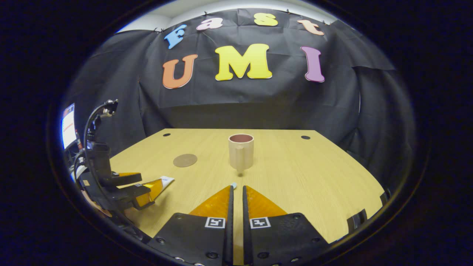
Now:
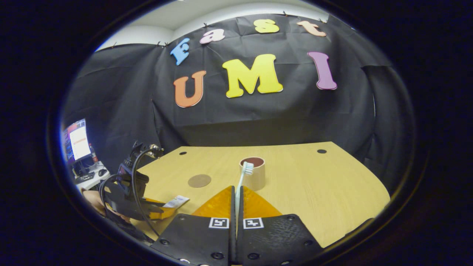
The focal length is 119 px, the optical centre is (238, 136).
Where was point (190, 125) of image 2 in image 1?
[175, 106]
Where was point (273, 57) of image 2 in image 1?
[266, 46]
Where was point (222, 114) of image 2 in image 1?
[208, 96]
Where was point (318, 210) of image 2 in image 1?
[309, 188]
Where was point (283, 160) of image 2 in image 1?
[268, 142]
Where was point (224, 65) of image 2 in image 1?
[216, 50]
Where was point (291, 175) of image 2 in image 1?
[278, 155]
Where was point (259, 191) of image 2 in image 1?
[248, 169]
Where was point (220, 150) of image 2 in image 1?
[205, 132]
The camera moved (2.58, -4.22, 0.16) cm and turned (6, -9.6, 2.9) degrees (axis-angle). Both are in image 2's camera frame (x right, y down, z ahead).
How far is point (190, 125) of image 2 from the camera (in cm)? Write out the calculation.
Same point in image 1: (175, 106)
Lens distortion: too large to triangulate
Depth ≈ 82.4 cm
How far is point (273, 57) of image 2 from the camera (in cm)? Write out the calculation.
Same point in image 1: (266, 46)
Lens distortion: too large to triangulate
Depth ≈ 55.5 cm
